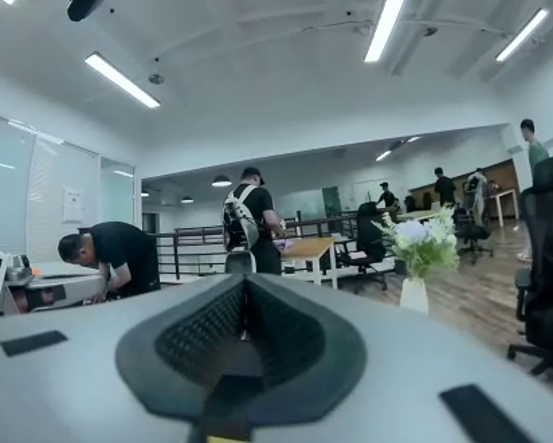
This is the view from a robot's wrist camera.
- The surface at (x=261, y=44) nearer to the lens than the surface at (x=263, y=110)?
- Yep
- Distance of the surface at (x=269, y=203) from the lens (cm)? Roughly is fine. Say it as you would aloud.
- One hundred seventy-one centimetres
- I need to know: is the surface at (x=132, y=144) nearer the camera than the surface at (x=341, y=210) is?
- Yep
- So which is further, the surface at (x=191, y=43) or the surface at (x=332, y=40)?
- The surface at (x=332, y=40)
